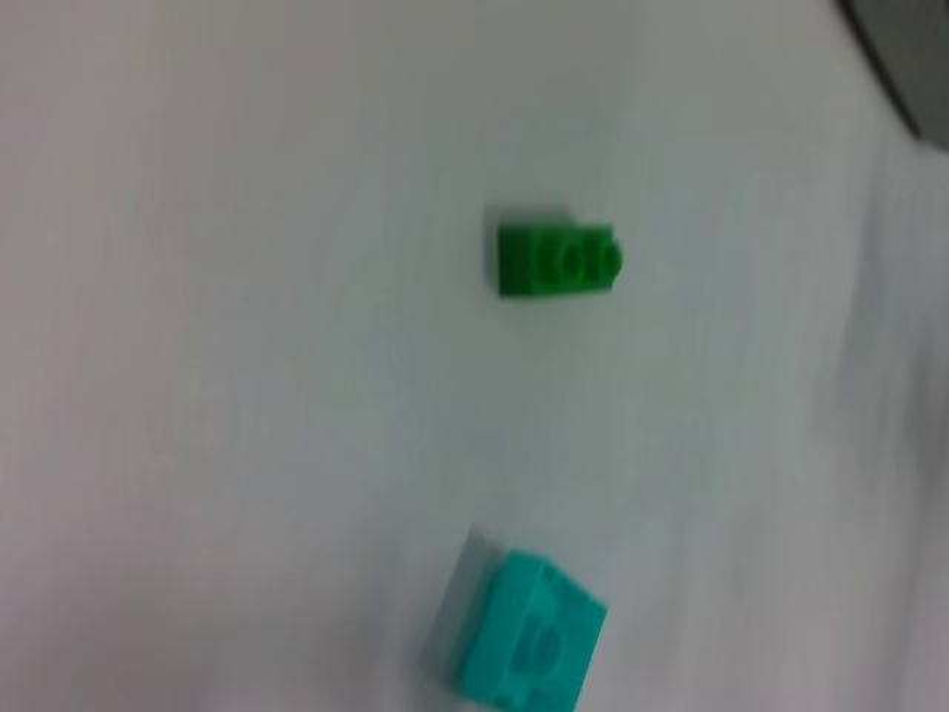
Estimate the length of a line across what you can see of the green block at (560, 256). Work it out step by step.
True size ≈ 1.5 cm
Edges: (560, 224), (560, 294)
Size in pixels = 294 − 224 = 70 px
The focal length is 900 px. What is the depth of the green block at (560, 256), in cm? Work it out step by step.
Distance = focal length × true size / size in pixels = 900 × 1.5 / 70 = 19.3 cm
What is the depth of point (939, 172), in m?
0.472
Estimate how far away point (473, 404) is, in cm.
18.4
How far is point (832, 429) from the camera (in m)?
0.370
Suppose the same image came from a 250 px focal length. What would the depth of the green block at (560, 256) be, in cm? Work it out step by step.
Distance = focal length × true size / size in pixels = 250 × 1.5 / 70 = 5.4 cm
